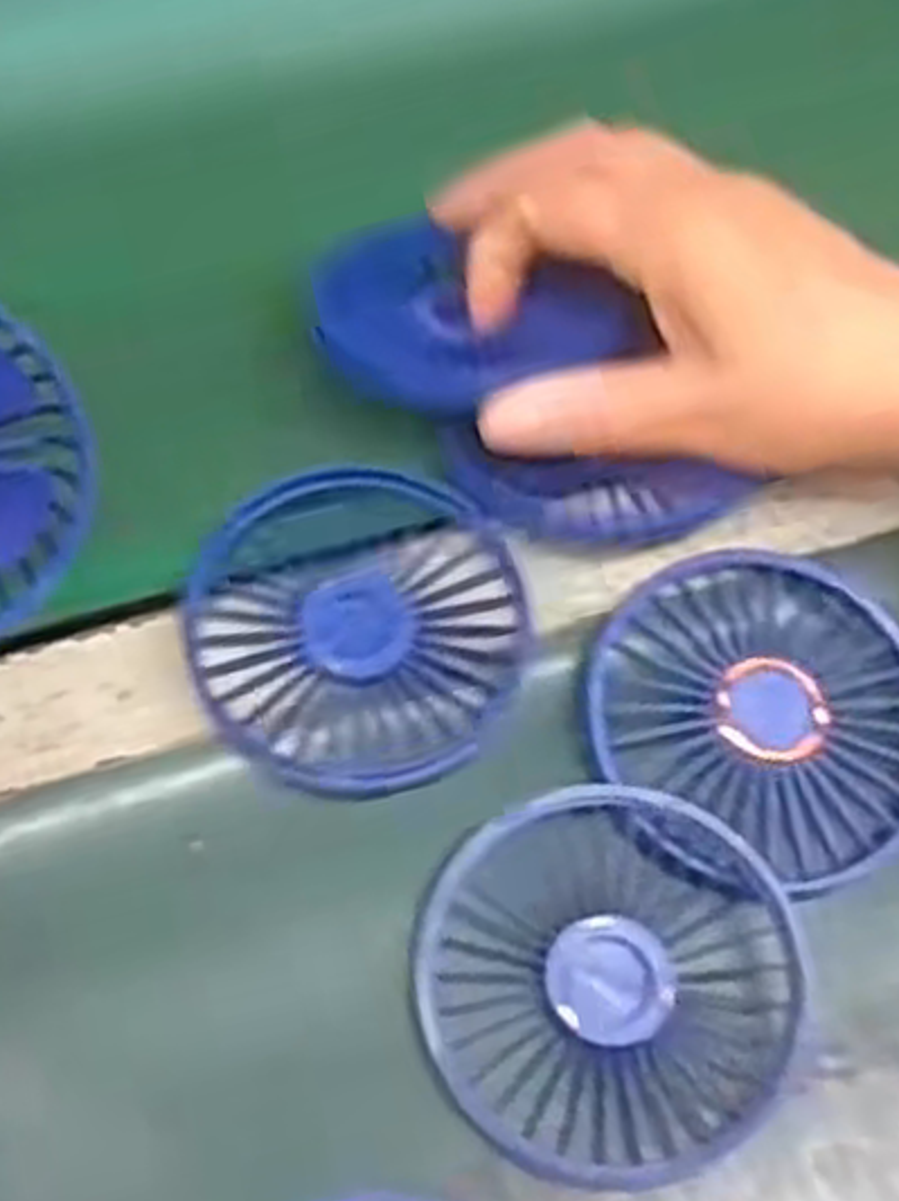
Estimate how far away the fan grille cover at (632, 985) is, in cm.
39.1
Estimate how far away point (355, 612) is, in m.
0.424
